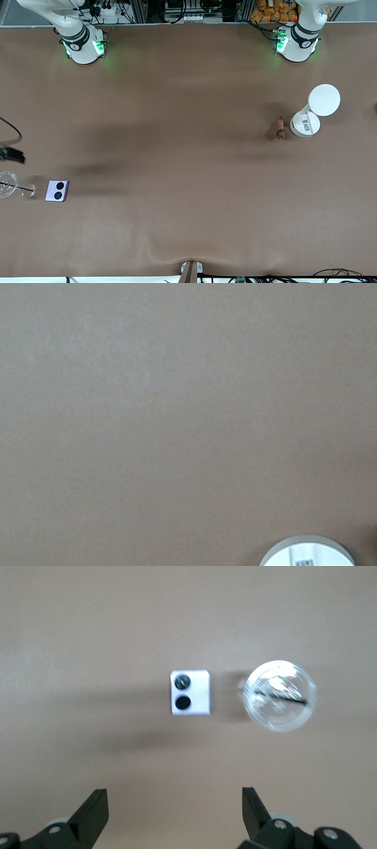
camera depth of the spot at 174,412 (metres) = 0.629
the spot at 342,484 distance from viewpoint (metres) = 0.603
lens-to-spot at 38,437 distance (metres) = 0.656
